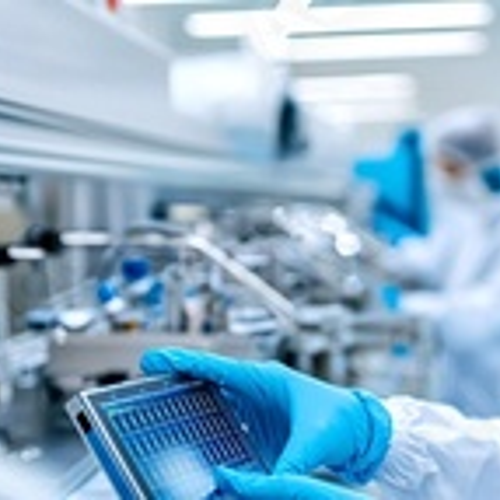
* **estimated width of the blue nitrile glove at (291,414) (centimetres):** 8
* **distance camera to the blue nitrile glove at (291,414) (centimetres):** 124
